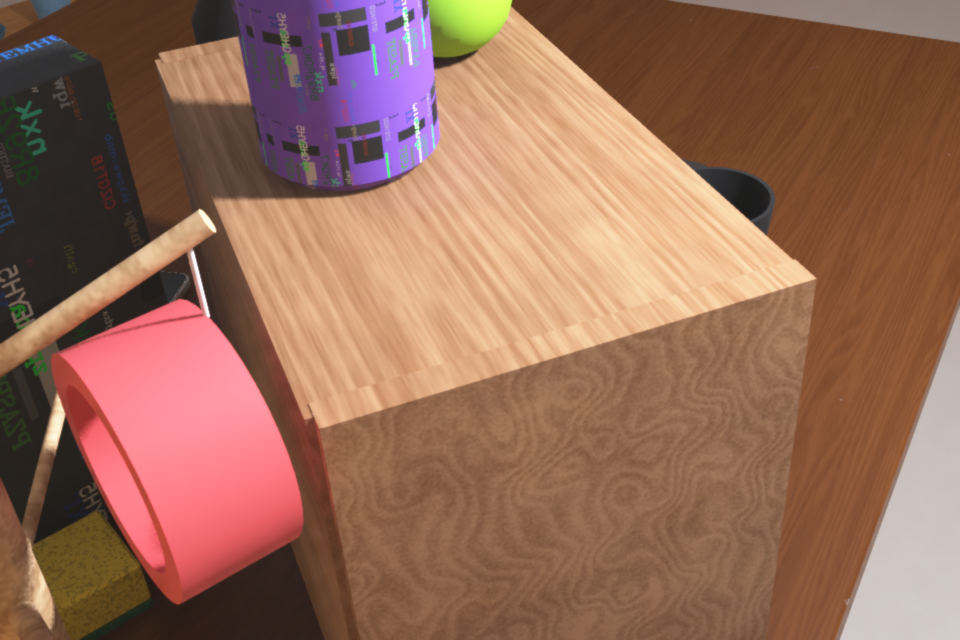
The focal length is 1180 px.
How far from the camera would you say the spot at pixel (429, 616) is?
[A] 27.5 centimetres
[B] 15.3 centimetres
[C] 49.5 centimetres
[C] 49.5 centimetres
Estimate depth: the spot at pixel (786, 514).
[A] 49.8 centimetres
[B] 69.9 centimetres
[B] 69.9 centimetres
What's the camera's distance to the spot at pixel (667, 631)?
[A] 86.2 centimetres
[B] 56.8 centimetres
[C] 24.7 centimetres
[D] 37.5 centimetres
[B] 56.8 centimetres
Tell me the distance from the camera to the spot at pixel (319, 43).
[A] 80.6 centimetres
[B] 30.2 centimetres
[C] 49.4 centimetres
[D] 18.5 centimetres
[C] 49.4 centimetres
Work out how far the spot at pixel (253, 92) is from the camera's viewpoint.
[A] 26.3 centimetres
[B] 53.1 centimetres
[B] 53.1 centimetres
What's the depth to the spot at pixel (622, 94)?
[A] 292.5 centimetres
[B] 114.0 centimetres
[C] 182.6 centimetres
[B] 114.0 centimetres
i need the depth for the spot at pixel (380, 193)
[A] 105.2 centimetres
[B] 54.1 centimetres
[B] 54.1 centimetres
